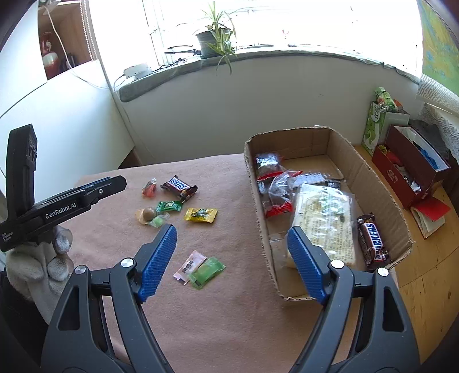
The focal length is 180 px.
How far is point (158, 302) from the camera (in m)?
0.175
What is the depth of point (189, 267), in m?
0.208
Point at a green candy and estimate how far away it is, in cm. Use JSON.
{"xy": [169, 207], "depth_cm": 28.9}
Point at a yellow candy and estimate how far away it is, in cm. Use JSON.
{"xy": [200, 215], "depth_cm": 26.2}
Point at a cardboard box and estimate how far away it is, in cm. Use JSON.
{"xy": [372, 178], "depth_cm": 18.6}
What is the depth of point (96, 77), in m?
0.505
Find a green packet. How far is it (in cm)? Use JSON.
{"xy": [200, 270], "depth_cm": 20.1}
